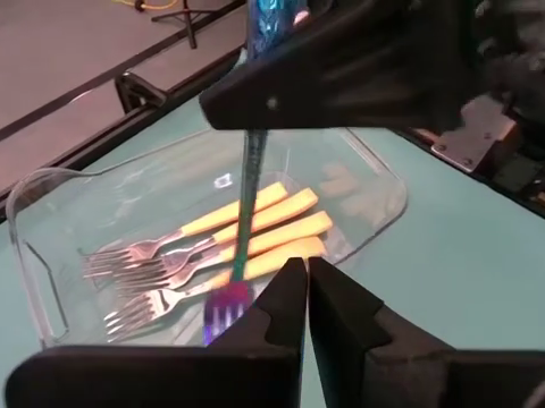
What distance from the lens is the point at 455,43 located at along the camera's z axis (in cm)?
10.9

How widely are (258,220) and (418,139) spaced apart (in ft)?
0.699

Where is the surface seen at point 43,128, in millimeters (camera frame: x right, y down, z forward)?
(-983, -324, 1560)

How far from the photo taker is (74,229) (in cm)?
35.3

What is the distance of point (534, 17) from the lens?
4.03 inches

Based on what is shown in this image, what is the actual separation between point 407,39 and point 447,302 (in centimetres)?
27.9

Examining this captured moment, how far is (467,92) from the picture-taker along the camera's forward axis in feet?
0.383

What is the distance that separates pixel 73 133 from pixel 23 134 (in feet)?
0.679

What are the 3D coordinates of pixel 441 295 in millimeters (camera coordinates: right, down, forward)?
(151, 82, 328)

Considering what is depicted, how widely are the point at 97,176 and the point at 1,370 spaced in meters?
0.193

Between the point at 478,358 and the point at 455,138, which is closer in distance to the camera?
the point at 478,358

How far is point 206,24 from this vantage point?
210.6cm

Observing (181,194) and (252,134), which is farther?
(181,194)

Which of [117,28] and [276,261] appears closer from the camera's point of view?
[276,261]

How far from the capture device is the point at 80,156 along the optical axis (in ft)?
1.287

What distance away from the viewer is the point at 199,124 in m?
0.439

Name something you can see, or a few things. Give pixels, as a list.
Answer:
- iridescent blue-purple fork [245, 204]
- far-middle clear tray [31, 202]

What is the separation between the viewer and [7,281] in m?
0.321
